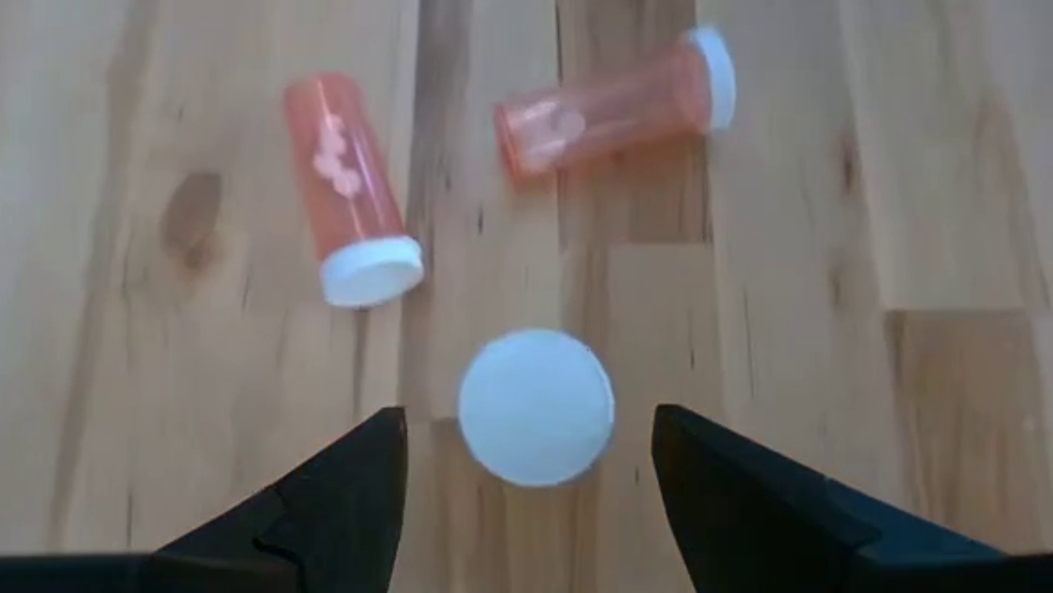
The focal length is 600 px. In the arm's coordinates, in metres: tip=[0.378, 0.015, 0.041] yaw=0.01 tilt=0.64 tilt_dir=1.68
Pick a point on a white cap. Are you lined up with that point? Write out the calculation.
White cap: at (534, 390)
Spot straight below the gripper: (541, 427)
Error right in the image: about -0.002 m
Error up in the image: about 0.005 m
Image right, in the arm's axes = (cos(yaw), sin(yaw)) = (cos(0.01), sin(0.01)) = (1.000, 0.010)
Image up, in the arm's axes = (-sin(yaw), cos(yaw)) = (-0.010, 1.000)
Move = error right * image right + error up * image up = -0.002 * (1.000, 0.010) + 0.005 * (-0.010, 1.000) = (-0.002, 0.005) m
New position = tip + move = (0.378, 0.015) + (-0.002, 0.005) = (0.376, 0.020) m
Length of the move = sqrt((-0.002)^2 + 0.005^2) = 0.005 m
Lined up (within 0.02 m)? 0.005 < 0.02, so yes
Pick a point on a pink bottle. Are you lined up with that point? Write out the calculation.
Pink bottle: at (668, 98)
Spot straight below the gripper: (541, 427)
Error right in the image: about 0.039 m
Error up in the image: about 0.098 m
Image right, in the arm's axes = (cos(yaw), sin(yaw)) = (cos(0.01), sin(0.01)) = (1.000, 0.010)
Image up, in the arm's axes = (-sin(yaw), cos(yaw)) = (-0.010, 1.000)
Move = error right * image right + error up * image up = 0.039 * (1.000, 0.010) + 0.098 * (-0.010, 1.000) = (0.038, 0.098) m
New position = tip + move = (0.378, 0.015) + (0.038, 0.098) = (0.416, 0.113) m
Length of the move = sqrt(0.038^2 + 0.098^2) = 0.105 m
Lined up (within 0.02 m)? 0.105 >= 0.02, so no
